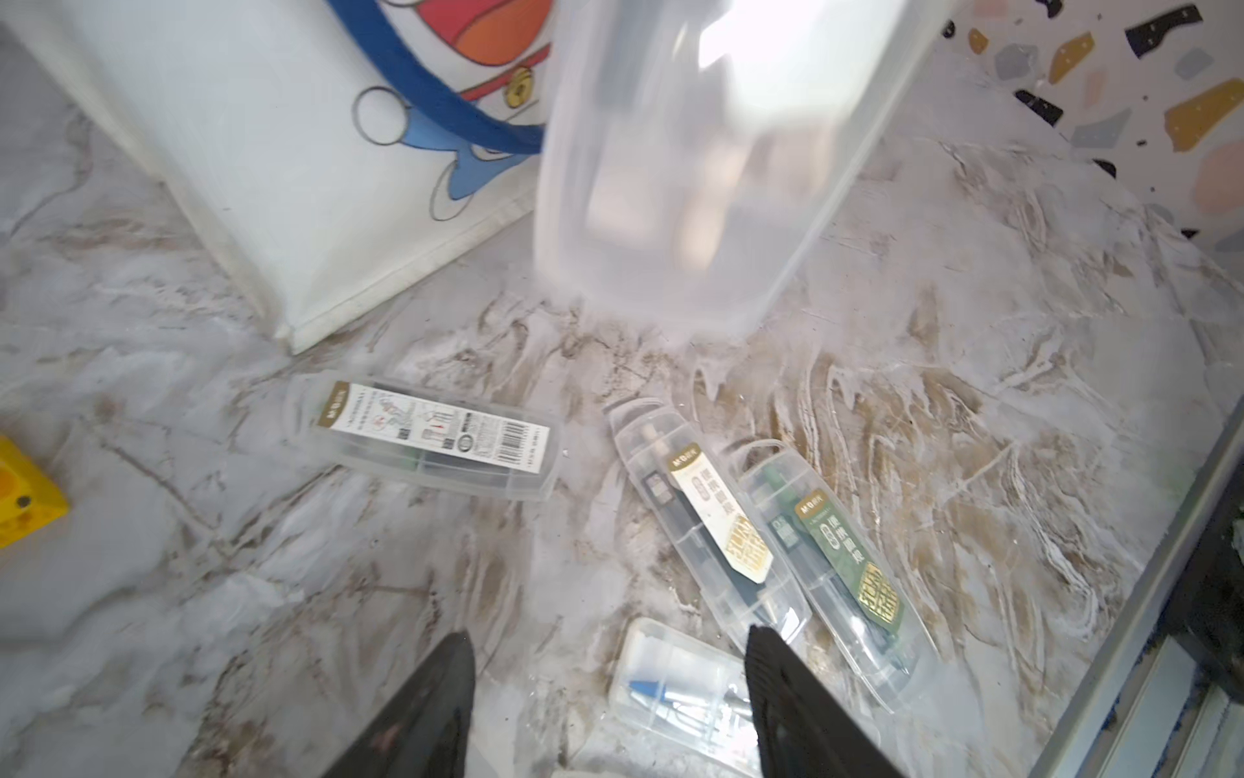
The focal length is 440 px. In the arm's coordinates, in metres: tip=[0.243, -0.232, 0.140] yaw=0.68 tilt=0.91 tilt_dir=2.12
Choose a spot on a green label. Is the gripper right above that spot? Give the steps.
Green label: pixel (875, 592)
Spot straight below the gripper: (570, 634)
Gap right in the picture ≈ 0.153 m
Gap up in the picture ≈ 0.018 m
Picture right, in the arm's axes = (cos(yaw), sin(yaw)) = (cos(0.68), sin(0.68)) = (0.778, 0.629)
Picture up, in the arm's axes = (-sin(yaw), cos(yaw)) = (-0.629, 0.778)
Move = gap right · picture right + gap up · picture up = 0.153 · (0.778, 0.629) + 0.018 · (-0.629, 0.778) = (0.108, 0.110) m
New position = tip + move = (0.243, -0.232) + (0.108, 0.110) = (0.351, -0.122) m
Distance to move = √(0.108² + 0.110²) = 0.154 m
Lined up (within 0.02 m)? 0.154 ≥ 0.02, so no
